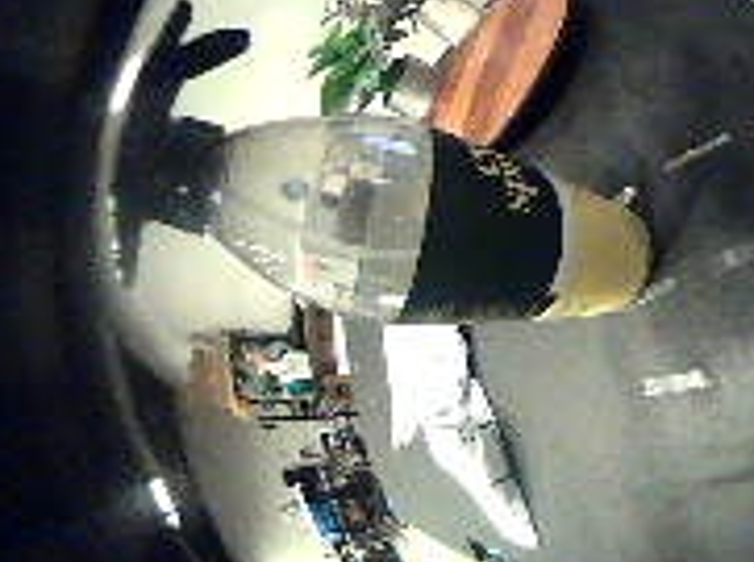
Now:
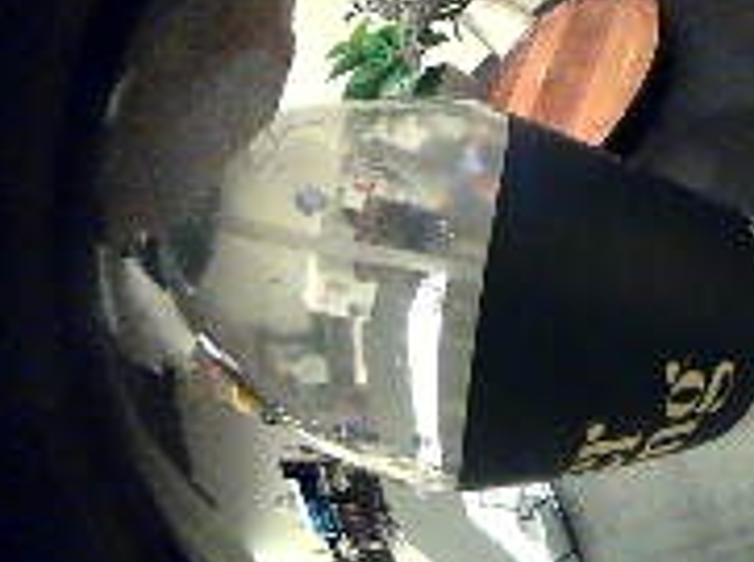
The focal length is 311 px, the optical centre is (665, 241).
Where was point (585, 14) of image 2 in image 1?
[516, 5]
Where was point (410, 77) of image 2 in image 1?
[377, 69]
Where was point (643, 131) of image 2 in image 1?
[557, 98]
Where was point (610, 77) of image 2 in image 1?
[529, 56]
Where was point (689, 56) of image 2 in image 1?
[596, 33]
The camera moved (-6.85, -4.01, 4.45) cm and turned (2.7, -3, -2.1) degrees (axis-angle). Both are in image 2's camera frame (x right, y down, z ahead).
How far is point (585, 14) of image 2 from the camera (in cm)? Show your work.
In image 1: (516, 5)
Lens distortion: too large to triangulate
Depth ≈ 28.0 cm
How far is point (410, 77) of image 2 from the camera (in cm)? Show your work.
In image 1: (377, 69)
Lens distortion: too large to triangulate
Depth ≈ 25.7 cm
